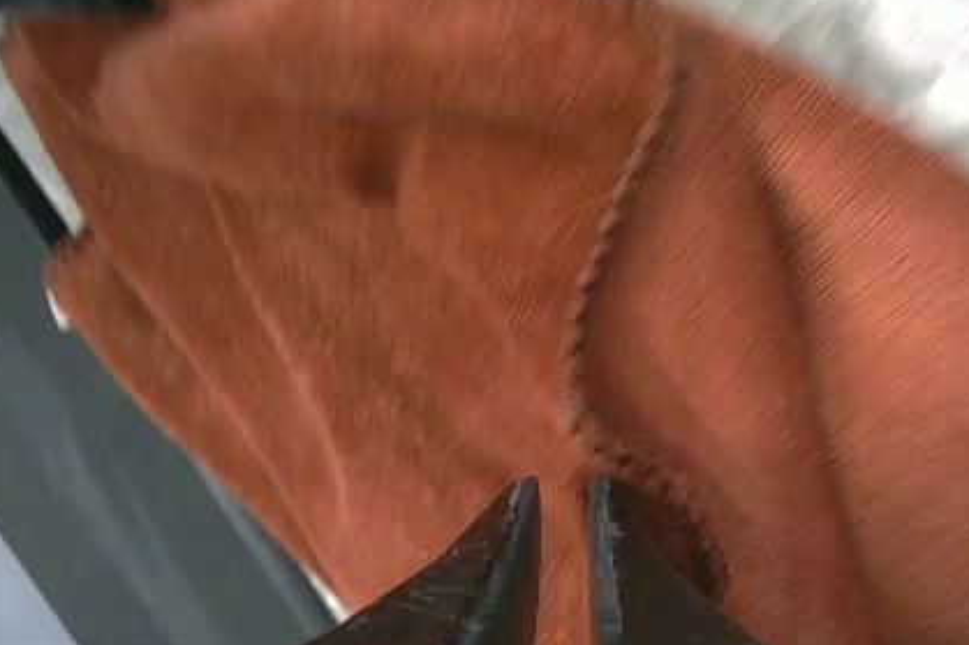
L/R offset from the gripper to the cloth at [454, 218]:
Left: 0.022 metres.
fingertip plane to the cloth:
0.054 metres.
